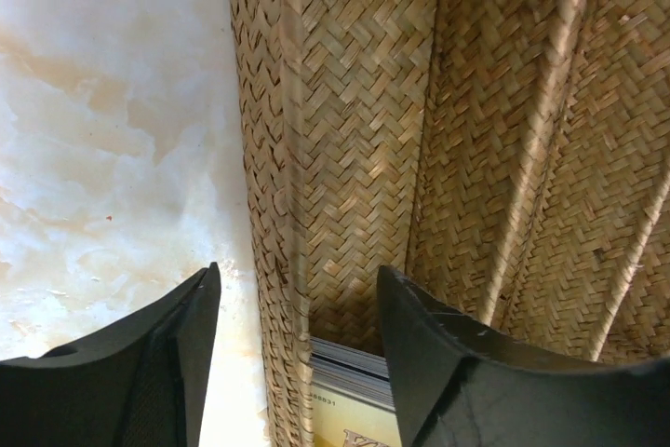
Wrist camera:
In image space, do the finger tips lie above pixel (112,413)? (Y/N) Y
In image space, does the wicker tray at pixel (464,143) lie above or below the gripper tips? above
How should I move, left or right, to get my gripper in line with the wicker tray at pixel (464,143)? right
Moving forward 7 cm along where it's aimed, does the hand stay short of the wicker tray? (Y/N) N
